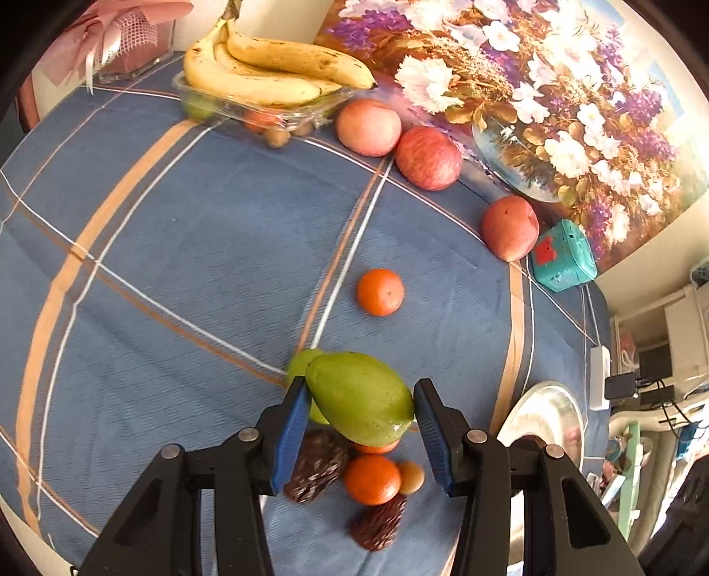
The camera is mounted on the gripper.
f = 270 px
- Is the green mango at x=360, y=399 more distant from the camera than 20 cm?
(A) No (B) Yes
- (A) No
- Is the spot at x=312, y=469 more distant from the camera than 8.6 cm?
(A) No (B) Yes
- (B) Yes
- Is the spot at x=278, y=338 more distant from the camera than 10 cm?
(A) No (B) Yes
- (B) Yes
- Is the spot at x=300, y=89 more distant from the camera than 7.7 cm?
(A) Yes (B) No
- (A) Yes
- Is the spot at x=313, y=260 more distant from the camera than 10 cm?
(A) Yes (B) No
- (A) Yes
